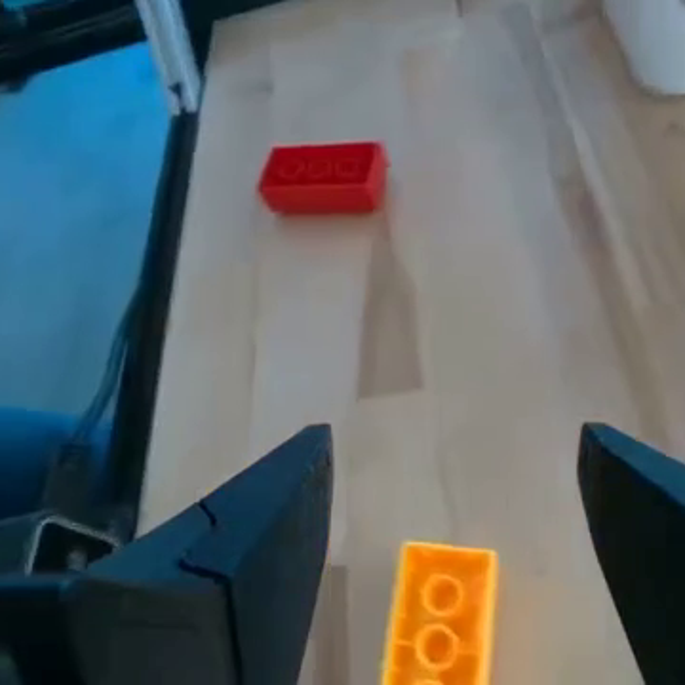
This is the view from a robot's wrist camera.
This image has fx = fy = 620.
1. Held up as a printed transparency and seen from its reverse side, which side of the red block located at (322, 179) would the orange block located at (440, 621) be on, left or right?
Left
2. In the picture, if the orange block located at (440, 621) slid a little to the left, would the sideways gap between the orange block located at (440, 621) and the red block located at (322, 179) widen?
No
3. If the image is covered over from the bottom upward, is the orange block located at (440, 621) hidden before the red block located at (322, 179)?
Yes
